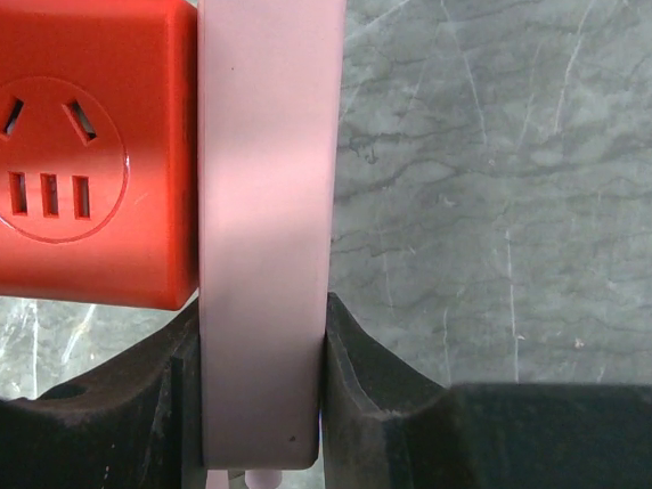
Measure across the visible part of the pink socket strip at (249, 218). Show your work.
Physical size ≈ 2.6 cm
Opposite edges: (200, 218), (331, 218)
Size in the image = 331 - 200 = 131 px
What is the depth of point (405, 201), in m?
0.18
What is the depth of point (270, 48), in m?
0.09
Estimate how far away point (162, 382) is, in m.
0.08
